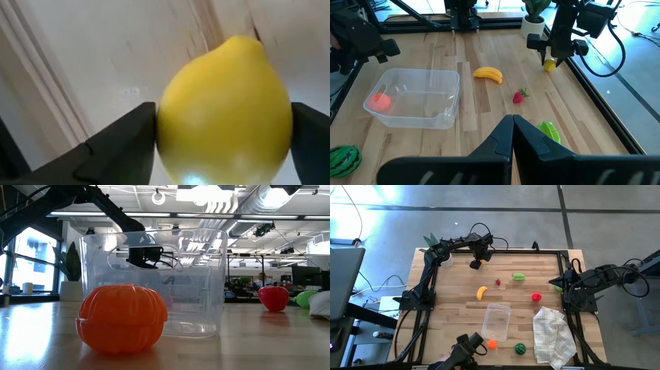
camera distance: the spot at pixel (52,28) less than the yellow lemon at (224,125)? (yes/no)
no
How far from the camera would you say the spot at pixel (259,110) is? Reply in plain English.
Seen from the camera, the spot at pixel (259,110) lies at a depth of 0.088 metres.
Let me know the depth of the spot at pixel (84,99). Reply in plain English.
Seen from the camera, the spot at pixel (84,99) lies at a depth of 0.126 metres.
